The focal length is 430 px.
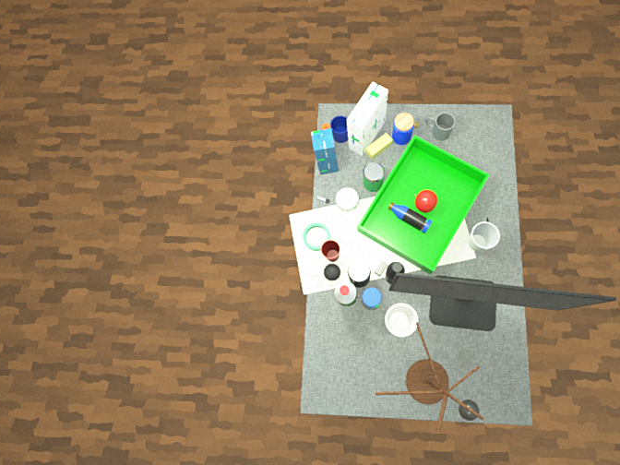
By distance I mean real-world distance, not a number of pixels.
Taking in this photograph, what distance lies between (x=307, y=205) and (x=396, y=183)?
74.0 cm

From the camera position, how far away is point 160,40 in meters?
2.60

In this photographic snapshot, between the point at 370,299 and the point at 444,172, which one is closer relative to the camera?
the point at 370,299

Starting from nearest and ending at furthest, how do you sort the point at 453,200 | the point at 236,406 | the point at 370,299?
the point at 370,299 < the point at 453,200 < the point at 236,406

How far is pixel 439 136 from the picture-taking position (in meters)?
1.56

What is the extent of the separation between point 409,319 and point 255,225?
1.19m

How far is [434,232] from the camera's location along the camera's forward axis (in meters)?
1.50

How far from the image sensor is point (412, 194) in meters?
1.55

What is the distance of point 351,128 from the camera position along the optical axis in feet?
4.79

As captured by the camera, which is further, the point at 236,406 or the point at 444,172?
the point at 236,406

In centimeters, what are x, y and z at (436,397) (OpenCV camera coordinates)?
(41.1, 53.2, 135.7)

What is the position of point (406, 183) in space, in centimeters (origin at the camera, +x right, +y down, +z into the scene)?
(35.8, -18.3, 156.1)

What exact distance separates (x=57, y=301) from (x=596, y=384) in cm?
261.8

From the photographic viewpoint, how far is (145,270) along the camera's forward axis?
7.375 feet

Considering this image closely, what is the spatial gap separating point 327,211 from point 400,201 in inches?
10.61

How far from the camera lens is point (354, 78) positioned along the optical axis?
2379 mm

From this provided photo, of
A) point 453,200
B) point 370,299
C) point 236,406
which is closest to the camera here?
point 370,299

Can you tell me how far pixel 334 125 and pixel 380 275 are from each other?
596 mm

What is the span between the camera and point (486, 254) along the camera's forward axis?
146.3cm

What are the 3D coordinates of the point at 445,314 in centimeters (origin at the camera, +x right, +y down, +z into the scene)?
(45.9, 27.6, 142.2)

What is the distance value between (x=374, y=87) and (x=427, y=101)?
0.98 m

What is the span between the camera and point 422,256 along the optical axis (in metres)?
1.49
